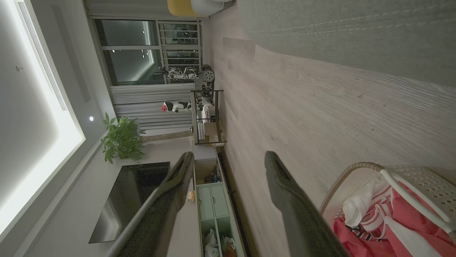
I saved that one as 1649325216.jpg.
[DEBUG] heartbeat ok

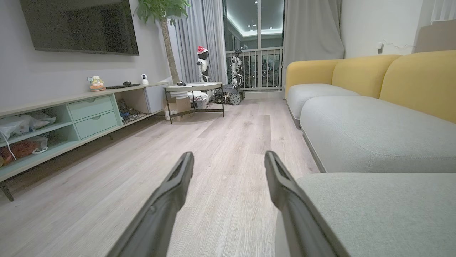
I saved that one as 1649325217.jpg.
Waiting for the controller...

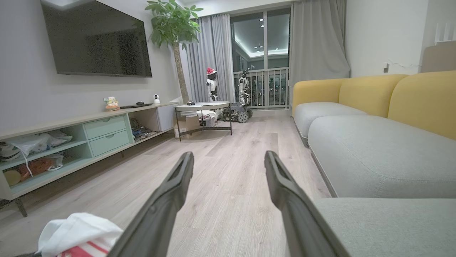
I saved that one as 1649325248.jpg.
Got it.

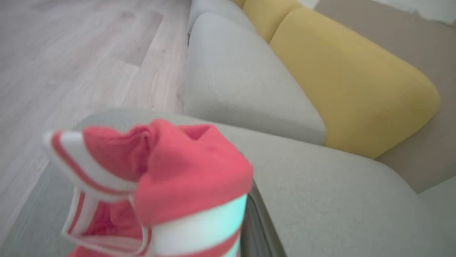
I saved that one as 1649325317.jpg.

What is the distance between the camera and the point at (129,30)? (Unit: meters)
It's 1.38 m away.
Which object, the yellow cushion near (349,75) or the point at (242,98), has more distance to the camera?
The yellow cushion near (349,75) is further.
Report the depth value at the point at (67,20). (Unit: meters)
Close to 1.13 m.
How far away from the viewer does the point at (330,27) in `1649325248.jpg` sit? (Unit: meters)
3.21 m, roughly.
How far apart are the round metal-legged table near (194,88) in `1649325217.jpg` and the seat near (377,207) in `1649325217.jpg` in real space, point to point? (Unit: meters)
They're about 2.20 m apart.
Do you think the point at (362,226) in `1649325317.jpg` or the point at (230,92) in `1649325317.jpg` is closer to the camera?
Closer: the point at (362,226) in `1649325317.jpg`
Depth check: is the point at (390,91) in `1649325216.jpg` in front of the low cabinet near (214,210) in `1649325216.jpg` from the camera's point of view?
Yes
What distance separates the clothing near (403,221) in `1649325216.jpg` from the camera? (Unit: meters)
It's roughly 0.29 m from the lens.
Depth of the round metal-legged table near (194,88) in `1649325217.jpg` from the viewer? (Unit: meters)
About 2.31 m from the camera.
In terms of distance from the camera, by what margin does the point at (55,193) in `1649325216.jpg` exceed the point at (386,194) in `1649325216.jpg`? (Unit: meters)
Something like 2.17 m.
